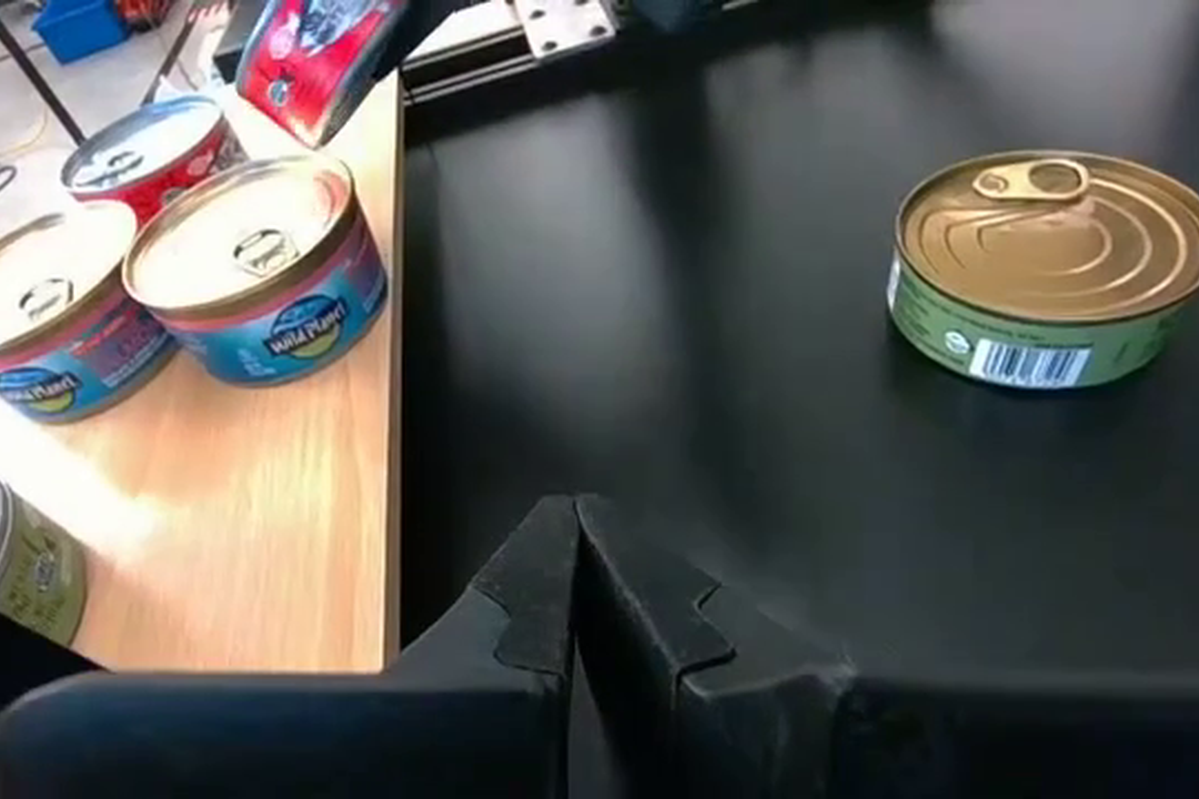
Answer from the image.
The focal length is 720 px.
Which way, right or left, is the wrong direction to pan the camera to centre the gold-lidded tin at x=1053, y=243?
left
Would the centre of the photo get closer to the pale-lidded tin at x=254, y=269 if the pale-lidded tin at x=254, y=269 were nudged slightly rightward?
yes
